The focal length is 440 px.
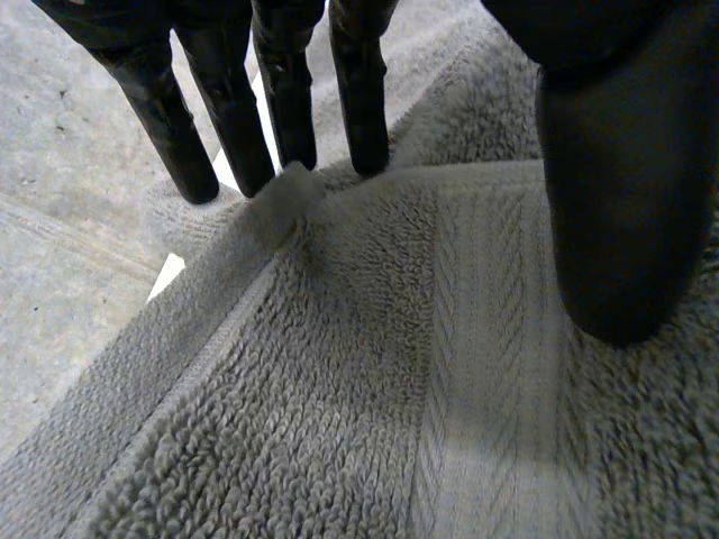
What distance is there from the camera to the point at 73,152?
46.2 cm

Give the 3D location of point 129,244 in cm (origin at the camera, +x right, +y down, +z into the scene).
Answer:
(-25.5, -3.2, 48.5)

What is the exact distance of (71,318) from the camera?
43.8 centimetres

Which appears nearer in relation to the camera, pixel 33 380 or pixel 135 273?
pixel 33 380

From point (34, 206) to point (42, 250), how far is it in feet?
0.15

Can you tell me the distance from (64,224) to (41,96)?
0.445ft

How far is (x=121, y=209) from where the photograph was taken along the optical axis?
1.589 ft

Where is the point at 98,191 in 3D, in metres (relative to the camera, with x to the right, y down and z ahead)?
(-0.283, -0.088, 0.472)

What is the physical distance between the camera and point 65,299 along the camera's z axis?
437 mm

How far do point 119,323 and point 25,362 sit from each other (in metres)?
0.09

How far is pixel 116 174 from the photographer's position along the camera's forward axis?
487 millimetres

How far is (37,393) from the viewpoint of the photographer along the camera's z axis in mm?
410

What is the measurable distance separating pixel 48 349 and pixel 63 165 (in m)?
0.19

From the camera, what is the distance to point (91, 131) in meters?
0.48

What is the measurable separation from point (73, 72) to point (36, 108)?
0.197 feet

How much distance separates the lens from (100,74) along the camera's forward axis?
0.49 m

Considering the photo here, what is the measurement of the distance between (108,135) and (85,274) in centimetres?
16.0

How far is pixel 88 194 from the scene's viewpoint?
0.47 meters

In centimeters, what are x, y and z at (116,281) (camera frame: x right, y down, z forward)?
(-26.2, 0.9, 47.0)

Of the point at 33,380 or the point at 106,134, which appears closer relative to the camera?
the point at 33,380
